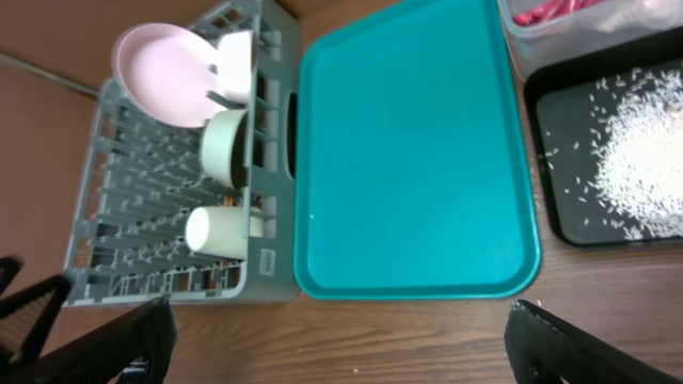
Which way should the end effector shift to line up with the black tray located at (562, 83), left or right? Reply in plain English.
My answer: right.

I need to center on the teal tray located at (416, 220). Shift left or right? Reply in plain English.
Easy: right.

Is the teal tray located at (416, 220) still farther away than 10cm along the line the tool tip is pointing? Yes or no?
Yes

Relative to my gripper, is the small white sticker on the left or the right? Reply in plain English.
Left!

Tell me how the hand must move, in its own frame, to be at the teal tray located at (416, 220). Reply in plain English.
You'd move 9.3cm right, 13.6cm down and 29.6cm forward.

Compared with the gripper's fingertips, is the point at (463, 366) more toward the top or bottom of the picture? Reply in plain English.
The point at (463, 366) is nearer the bottom of the picture than the gripper's fingertips.

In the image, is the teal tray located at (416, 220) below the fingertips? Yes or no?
No.

